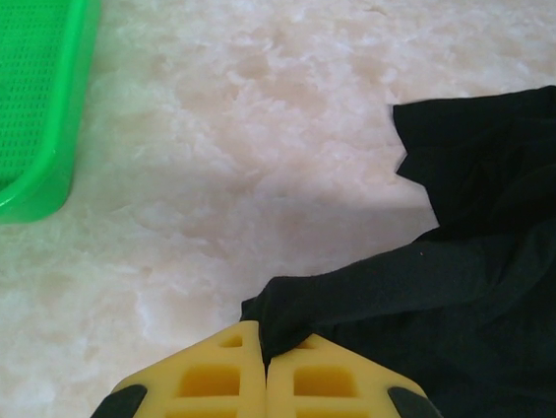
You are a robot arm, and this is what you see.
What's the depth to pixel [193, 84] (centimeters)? 42.6 cm.
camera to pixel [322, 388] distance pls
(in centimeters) 7.4 cm.
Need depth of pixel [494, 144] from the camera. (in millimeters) 396 mm.
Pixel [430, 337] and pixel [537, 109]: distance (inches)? 11.1 in.
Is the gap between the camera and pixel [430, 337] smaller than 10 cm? No.
